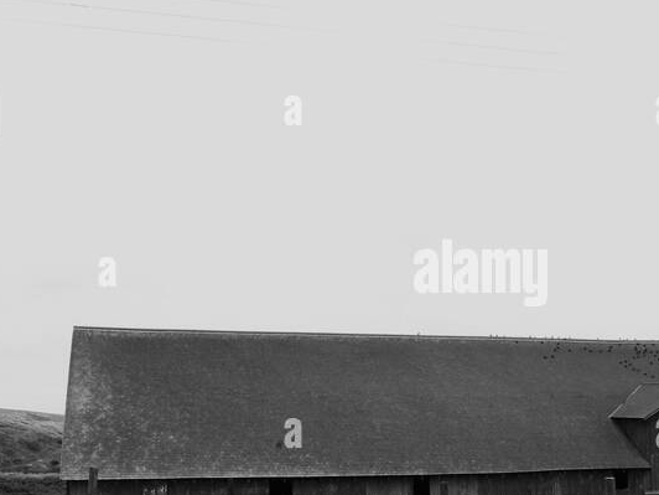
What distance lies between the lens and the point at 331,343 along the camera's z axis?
38.5m

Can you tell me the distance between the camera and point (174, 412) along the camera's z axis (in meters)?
32.4

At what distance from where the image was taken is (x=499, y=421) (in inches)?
1353

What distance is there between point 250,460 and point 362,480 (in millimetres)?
3352

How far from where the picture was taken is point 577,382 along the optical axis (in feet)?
125

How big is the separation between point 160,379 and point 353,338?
7.94m

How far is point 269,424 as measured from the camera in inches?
1281

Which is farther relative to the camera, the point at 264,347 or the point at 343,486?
the point at 264,347

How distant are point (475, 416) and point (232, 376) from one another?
8150 mm

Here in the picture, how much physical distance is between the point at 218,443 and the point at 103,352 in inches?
229

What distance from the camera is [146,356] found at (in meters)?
35.2

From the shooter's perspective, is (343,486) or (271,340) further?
(271,340)

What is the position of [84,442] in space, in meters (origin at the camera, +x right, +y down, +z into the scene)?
(-6.78, 5.51, 30.28)

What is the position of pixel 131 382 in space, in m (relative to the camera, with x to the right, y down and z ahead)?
(-6.07, 4.27, 33.59)

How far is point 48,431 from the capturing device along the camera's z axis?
251 ft

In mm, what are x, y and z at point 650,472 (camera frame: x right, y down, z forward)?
(10823, 7576, 33861)

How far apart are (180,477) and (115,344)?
7.44 metres

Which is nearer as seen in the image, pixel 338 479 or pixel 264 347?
pixel 338 479

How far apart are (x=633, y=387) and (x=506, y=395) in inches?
219

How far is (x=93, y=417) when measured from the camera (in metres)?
31.5

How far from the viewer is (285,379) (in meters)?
35.5
